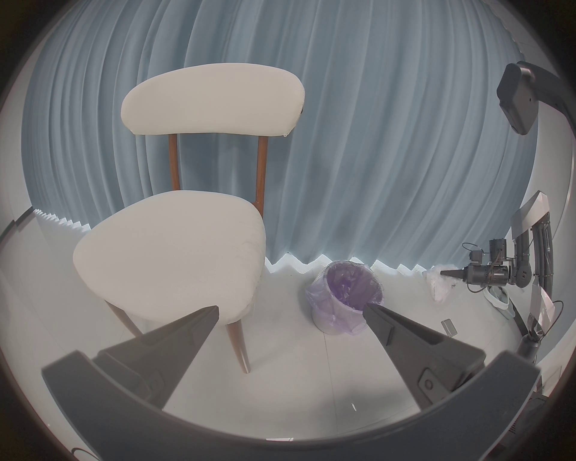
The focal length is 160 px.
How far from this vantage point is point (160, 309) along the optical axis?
146mm

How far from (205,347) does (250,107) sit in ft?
2.65

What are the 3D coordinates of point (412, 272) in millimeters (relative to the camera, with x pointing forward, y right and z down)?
(963, 934, 315)

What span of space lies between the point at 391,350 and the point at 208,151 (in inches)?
27.82

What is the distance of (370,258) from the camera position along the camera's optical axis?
955mm

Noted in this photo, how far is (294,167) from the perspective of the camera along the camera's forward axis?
1.908 ft

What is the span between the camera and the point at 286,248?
84.4cm

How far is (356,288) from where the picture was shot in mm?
623

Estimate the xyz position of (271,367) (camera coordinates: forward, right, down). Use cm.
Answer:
(46.9, -6.1, 51.2)

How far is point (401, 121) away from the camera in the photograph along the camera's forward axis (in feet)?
1.48

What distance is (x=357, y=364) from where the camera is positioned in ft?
1.60

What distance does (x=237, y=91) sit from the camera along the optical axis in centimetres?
27.2

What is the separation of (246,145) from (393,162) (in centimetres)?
61.4

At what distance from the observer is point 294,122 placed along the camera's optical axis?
0.29 metres

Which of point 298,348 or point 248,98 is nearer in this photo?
point 248,98

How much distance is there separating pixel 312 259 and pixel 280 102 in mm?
786

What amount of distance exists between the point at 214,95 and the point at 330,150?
44.5 centimetres

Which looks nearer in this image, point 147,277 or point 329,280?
point 147,277

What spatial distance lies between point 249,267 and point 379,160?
668 millimetres

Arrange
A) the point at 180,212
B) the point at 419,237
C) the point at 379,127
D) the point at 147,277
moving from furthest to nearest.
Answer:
the point at 419,237, the point at 379,127, the point at 180,212, the point at 147,277

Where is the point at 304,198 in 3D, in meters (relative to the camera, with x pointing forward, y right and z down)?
(0.693, 0.075, -0.145)

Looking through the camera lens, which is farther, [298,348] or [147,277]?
[298,348]

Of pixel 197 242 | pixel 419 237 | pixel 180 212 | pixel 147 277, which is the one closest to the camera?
pixel 147 277
